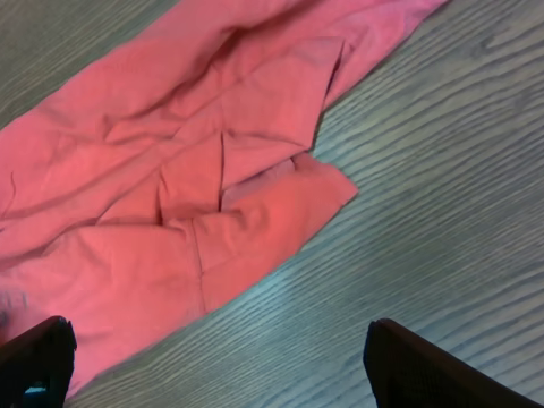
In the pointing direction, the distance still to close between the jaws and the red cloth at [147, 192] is 245 millimeters.
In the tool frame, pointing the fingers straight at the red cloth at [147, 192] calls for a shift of 68 millimeters to the left and 63 millimeters down.
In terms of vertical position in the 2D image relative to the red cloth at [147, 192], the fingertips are further down.
